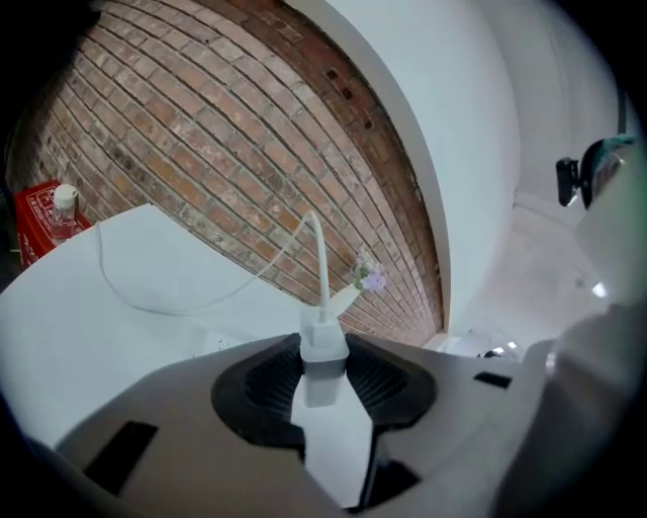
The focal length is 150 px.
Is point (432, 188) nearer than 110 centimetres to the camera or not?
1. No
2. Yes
2

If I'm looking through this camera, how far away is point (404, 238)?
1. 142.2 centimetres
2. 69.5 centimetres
2

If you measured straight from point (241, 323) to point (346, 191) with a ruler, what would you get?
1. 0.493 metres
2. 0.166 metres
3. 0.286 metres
1

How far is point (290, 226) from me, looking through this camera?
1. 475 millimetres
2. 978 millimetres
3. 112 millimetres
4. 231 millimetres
1

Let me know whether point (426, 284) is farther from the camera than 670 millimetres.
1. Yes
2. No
1

